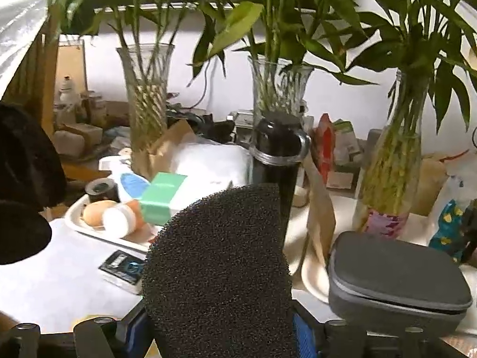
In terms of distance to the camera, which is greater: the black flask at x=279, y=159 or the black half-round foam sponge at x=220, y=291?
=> the black flask
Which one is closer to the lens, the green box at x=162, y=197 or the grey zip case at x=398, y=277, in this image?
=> the grey zip case
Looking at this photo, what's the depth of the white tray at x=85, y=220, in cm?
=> 59.4 centimetres
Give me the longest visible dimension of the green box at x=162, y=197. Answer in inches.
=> 3.7 inches
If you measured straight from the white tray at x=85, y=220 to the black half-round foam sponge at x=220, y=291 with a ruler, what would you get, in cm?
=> 54.7 centimetres
